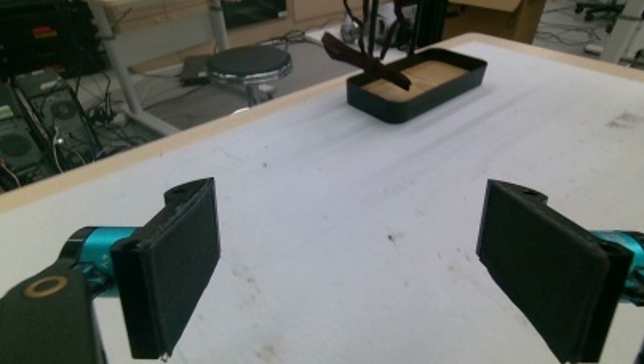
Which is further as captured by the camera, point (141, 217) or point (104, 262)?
point (141, 217)

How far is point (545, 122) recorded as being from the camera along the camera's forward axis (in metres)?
0.417

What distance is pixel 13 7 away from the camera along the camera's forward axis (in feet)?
6.078

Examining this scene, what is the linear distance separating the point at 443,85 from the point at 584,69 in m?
0.276

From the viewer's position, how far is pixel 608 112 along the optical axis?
1.416ft

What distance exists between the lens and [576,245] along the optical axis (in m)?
0.069

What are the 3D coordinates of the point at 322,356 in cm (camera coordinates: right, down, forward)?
(0.0, 10.6, 20.9)

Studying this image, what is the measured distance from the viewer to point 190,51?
2.345m

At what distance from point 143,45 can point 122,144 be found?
0.477 meters

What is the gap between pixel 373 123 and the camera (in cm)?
42.3

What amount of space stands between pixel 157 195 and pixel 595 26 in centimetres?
356.8

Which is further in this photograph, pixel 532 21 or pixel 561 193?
pixel 532 21

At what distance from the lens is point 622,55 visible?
1.656m

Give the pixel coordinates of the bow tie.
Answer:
(368, 63)

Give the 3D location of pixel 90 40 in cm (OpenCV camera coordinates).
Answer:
(-144.7, -88.3, 211.6)

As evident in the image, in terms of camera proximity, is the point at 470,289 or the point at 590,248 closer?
the point at 590,248

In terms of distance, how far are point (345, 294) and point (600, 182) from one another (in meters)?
0.271

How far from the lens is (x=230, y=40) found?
2.544 meters
